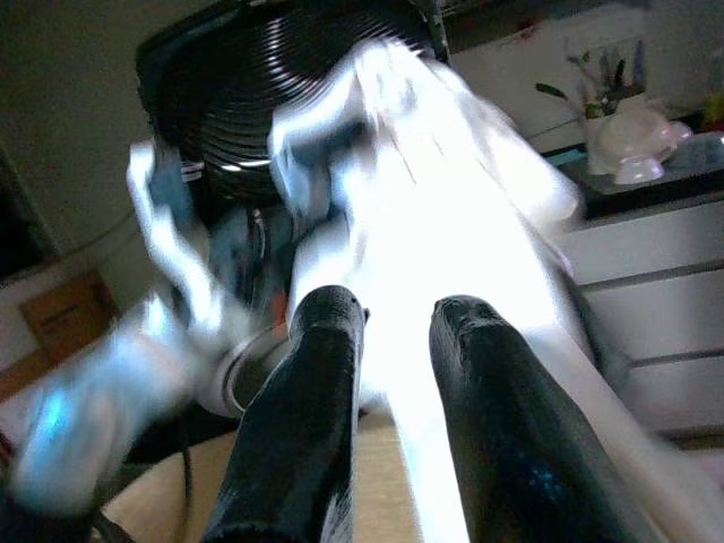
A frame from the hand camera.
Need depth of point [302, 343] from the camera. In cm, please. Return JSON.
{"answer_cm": 7.4}
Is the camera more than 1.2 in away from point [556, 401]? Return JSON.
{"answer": true}
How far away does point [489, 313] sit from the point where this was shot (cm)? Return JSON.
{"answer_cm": 8.5}
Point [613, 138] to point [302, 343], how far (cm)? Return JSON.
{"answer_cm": 123.1}
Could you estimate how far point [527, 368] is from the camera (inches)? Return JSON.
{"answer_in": 2.7}
